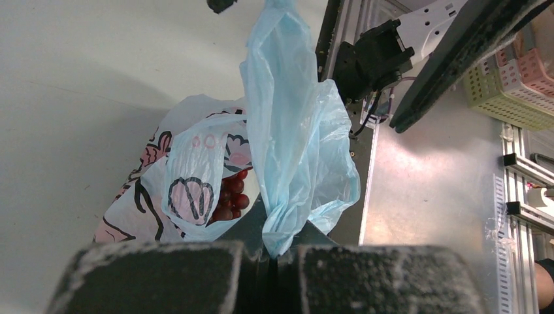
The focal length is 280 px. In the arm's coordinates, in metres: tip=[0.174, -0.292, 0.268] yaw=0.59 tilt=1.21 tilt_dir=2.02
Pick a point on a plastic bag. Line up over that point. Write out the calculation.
Plastic bag: pixel (298, 125)
Spot straight below the gripper: (208, 226)
Offset right in the picture ≈ -0.017 m, after correcting for the viewing angle (in raw pixels, the point is right of the landing spot)
Offset up in the picture ≈ 0.009 m
Picture right, in the arm's axes = (cos(yaw), sin(yaw)) = (cos(0.59), sin(0.59)) = (0.831, 0.556)
Picture up, in the arm's axes = (-sin(yaw), cos(yaw)) = (-0.556, 0.831)
Move = offset right × picture right + offset up × picture up = -0.017 × (0.831, 0.556) + 0.009 × (-0.556, 0.831) = (-0.019, -0.002) m
Target = tip + move = (0.174, -0.292) + (-0.019, -0.002) = (0.155, -0.294) m
Length of the move = √((-0.019)² + (-0.002)²) = 0.019 m
Lined up before moving (within 0.02 m)? 0.019 < 0.02, so yes
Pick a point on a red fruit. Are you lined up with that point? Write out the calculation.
Red fruit: pixel (235, 184)
Spot straight below the gripper: (208, 226)
Offset right in the picture ≈ 0.018 m
Offset up in the picture ≈ 0.043 m
Picture right, in the arm's axes = (cos(yaw), sin(yaw)) = (cos(0.59), sin(0.59)) = (0.831, 0.556)
Picture up, in the arm's axes = (-sin(yaw), cos(yaw)) = (-0.556, 0.831)
Move = offset right × picture right + offset up × picture up = 0.018 × (0.831, 0.556) + 0.043 × (-0.556, 0.831) = (-0.009, 0.046) m
Target = tip + move = (0.174, -0.292) + (-0.009, 0.046) = (0.165, -0.246) m
Length of the move = √((-0.009)² + 0.046²) = 0.047 m
Lined up (within 0.02 m)? 0.047 ≥ 0.02, so no
